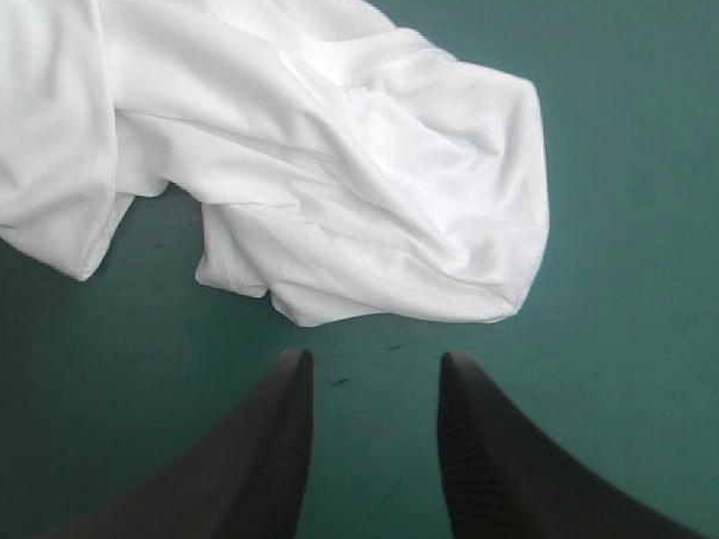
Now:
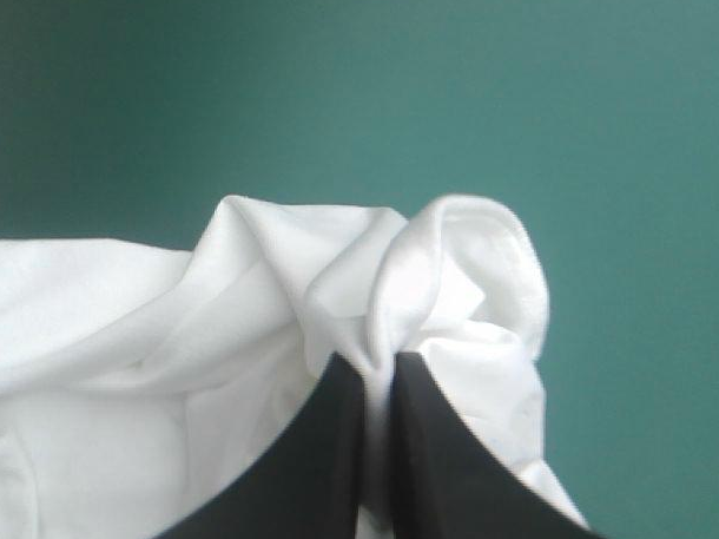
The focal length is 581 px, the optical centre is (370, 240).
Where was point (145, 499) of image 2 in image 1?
out of view
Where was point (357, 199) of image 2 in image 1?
out of view
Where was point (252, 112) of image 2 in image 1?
out of view
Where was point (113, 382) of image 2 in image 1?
out of view
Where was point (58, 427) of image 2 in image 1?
out of view
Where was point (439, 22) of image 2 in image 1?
out of view
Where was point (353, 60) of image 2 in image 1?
out of view
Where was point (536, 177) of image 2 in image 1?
out of view
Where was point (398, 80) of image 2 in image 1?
out of view
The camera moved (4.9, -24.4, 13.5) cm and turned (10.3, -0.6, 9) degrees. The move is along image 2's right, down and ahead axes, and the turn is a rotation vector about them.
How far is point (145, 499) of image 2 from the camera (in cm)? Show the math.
In image 1: out of view, so can't triangulate
Depth by eye ≈ 18.8 cm
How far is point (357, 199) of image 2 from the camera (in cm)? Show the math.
In image 1: out of view, so can't triangulate
Depth by eye ≈ 23.2 cm
